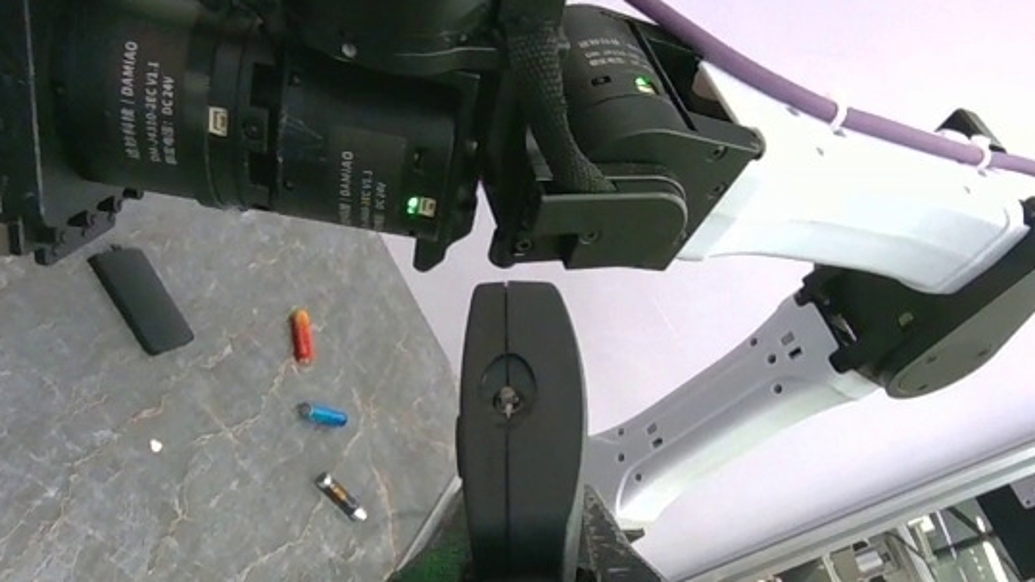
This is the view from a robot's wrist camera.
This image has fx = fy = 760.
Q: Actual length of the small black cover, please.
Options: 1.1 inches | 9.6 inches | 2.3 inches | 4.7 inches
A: 2.3 inches
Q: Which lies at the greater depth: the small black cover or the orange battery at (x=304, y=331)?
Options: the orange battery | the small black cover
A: the orange battery
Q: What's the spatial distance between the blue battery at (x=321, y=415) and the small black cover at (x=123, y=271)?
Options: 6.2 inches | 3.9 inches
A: 6.2 inches
